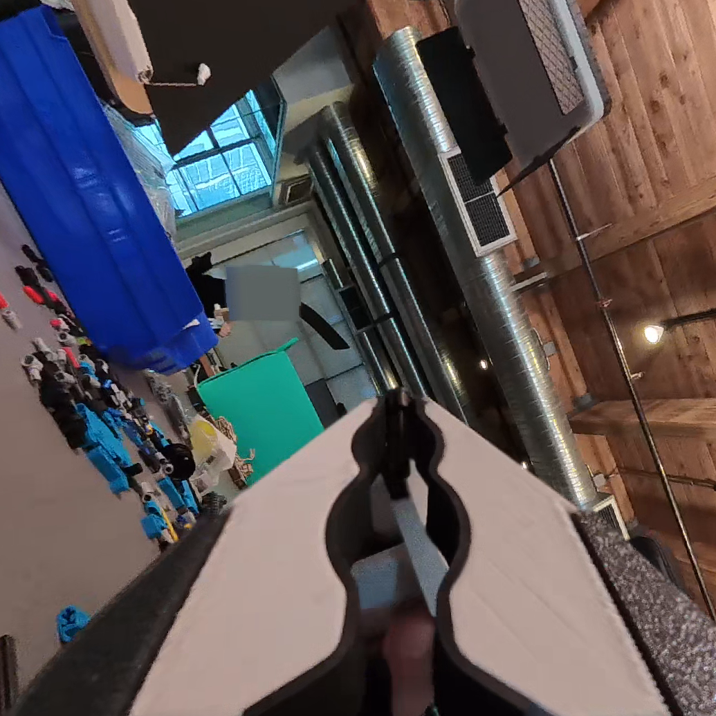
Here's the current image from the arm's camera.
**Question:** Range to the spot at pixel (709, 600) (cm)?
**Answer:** 332.5 cm

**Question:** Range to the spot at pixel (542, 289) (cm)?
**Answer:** 452.5 cm

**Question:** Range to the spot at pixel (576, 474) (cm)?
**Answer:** 392.1 cm

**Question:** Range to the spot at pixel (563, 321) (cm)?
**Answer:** 451.0 cm

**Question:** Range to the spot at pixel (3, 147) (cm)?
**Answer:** 53.8 cm

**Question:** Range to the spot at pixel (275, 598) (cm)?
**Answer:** 7.5 cm

